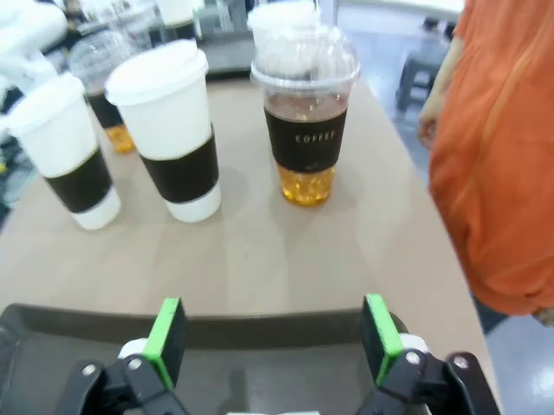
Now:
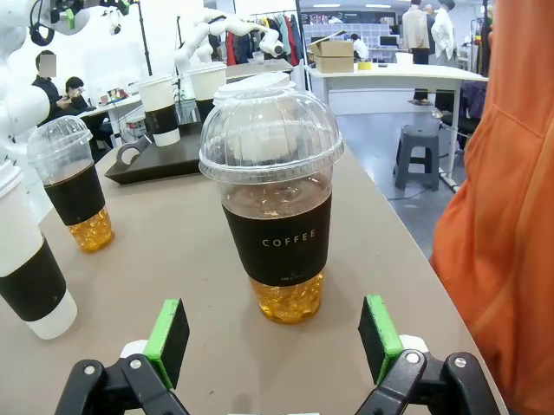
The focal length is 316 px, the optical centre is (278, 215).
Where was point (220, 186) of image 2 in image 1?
[265, 94]
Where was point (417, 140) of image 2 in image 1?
[421, 67]
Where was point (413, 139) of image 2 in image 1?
[417, 65]
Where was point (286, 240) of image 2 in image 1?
[313, 138]
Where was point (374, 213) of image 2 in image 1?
[376, 127]
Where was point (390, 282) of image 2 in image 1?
[386, 183]
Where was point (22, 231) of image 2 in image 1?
[80, 133]
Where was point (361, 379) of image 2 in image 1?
[360, 251]
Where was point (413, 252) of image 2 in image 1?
[406, 162]
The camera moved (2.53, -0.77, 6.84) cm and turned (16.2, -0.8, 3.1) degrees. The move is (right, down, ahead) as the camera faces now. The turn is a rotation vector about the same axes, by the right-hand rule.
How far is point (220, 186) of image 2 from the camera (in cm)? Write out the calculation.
Match in image 1: (265, 94)
Lens distortion: too large to triangulate
Estimated depth ≈ 18.7 cm
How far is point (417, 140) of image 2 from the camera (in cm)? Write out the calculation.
Match in image 1: (421, 67)
Lens distortion: too large to triangulate
Estimated depth ≈ 201.0 cm
